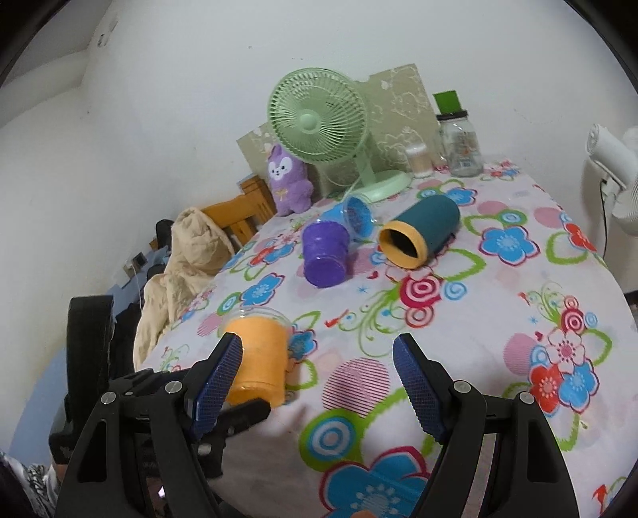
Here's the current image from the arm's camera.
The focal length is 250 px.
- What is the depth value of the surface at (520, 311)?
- about 16.1 cm
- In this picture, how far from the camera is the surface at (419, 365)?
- about 8.6 cm
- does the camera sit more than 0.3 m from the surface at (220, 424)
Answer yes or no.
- no
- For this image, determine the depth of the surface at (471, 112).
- about 42.4 cm
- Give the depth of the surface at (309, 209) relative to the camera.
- about 67.8 cm
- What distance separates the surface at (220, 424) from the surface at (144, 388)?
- about 10.4 cm
